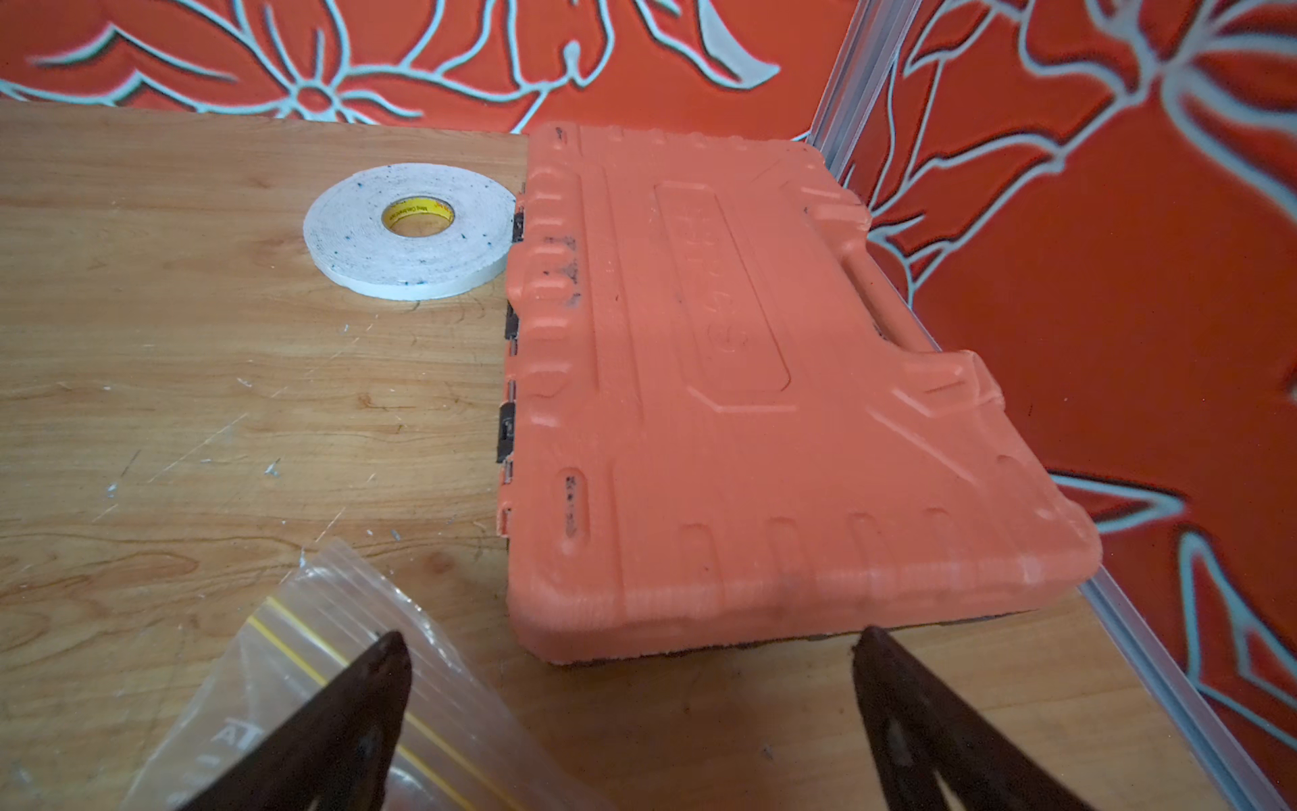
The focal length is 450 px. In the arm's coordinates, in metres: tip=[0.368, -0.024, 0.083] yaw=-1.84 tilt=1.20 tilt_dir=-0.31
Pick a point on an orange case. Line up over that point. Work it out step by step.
Orange case: pixel (736, 421)
Where the gripper would land: (614, 718)
Gap right in the picture ≈ 0.034 m
Gap up in the picture ≈ 0.071 m
Picture right, in the arm's axes = (cos(yaw), sin(yaw)) = (cos(-1.84), sin(-1.84)) = (-0.266, -0.964)
Picture up, in the arm's axes = (-sin(yaw), cos(yaw)) = (0.964, -0.266)
Move = gap right × picture right + gap up × picture up = 0.034 × (-0.266, -0.964) + 0.071 × (0.964, -0.266) = (0.059, -0.052) m
Target = tip + move = (0.368, -0.024) + (0.059, -0.052) = (0.427, -0.076) m
Length of the move = √(0.059² + (-0.052)²) = 0.079 m
Lined up to begin with (within 0.02 m)? 0.079 ≥ 0.02, so no
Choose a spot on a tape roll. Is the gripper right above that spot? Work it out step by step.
Tape roll: pixel (413, 233)
Where the gripper would land: (614, 718)
Gap right in the picture ≈ -0.136 m
Gap up in the picture ≈ 0.235 m
Picture right, in the arm's axes = (cos(yaw), sin(yaw)) = (cos(-1.84), sin(-1.84)) = (-0.266, -0.964)
Picture up, in the arm's axes = (-sin(yaw), cos(yaw)) = (0.964, -0.266)
Move = gap right × picture right + gap up × picture up = -0.136 × (-0.266, -0.964) + 0.235 × (0.964, -0.266) = (0.263, 0.069) m
Target = tip + move = (0.368, -0.024) + (0.263, 0.069) = (0.631, 0.045) m
Length of the move = √(0.263² + 0.069²) = 0.272 m
Lined up (within 0.02 m)? 0.272 ≥ 0.02, so no
